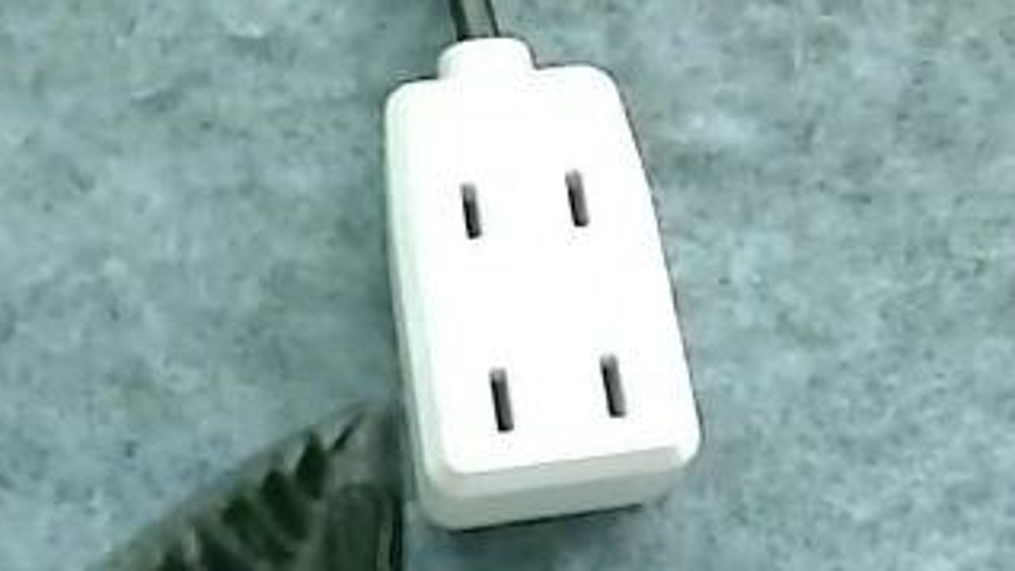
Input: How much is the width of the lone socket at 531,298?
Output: 3.0 cm.
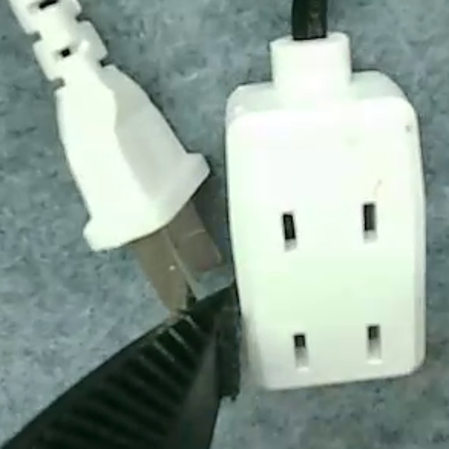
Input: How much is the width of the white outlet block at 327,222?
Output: 3.0 cm.
